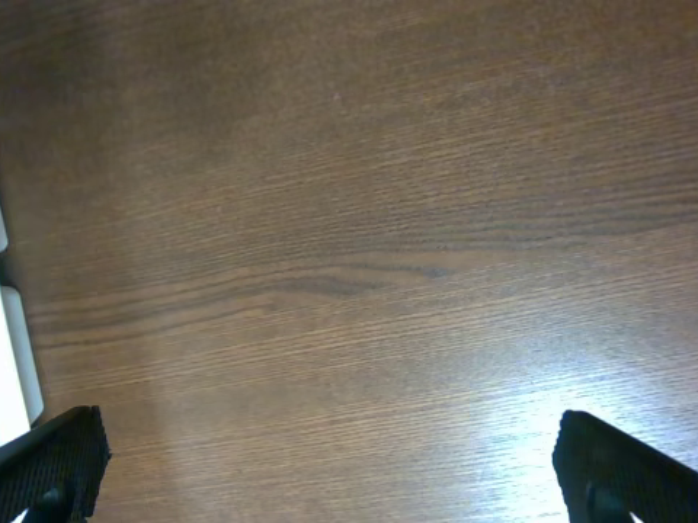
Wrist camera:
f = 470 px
Checking: how far is the spot at pixel [179, 378] from my camera right now? -> 27.7 centimetres
Could you tell me how far apart the spot at pixel [463, 25] and the spot at pixel [258, 257] really are? -> 16.7 centimetres
Which one is closer up, the spot at pixel [18, 475] or the spot at pixel [487, 196]? -> the spot at pixel [18, 475]
Depth of the spot at pixel [258, 257] from the viewer? -> 26.8 centimetres
How far from the camera would you say the spot at pixel [351, 169] is? -> 26.1 centimetres
Depth of the spot at pixel [463, 25] from the viewer? -> 25.1 centimetres
How far is the spot at pixel [669, 340] from where the picture was taken? -> 26.6 centimetres
Between the spot at pixel [487, 196] and the spot at pixel [179, 378], how far is it? -> 20.6 centimetres
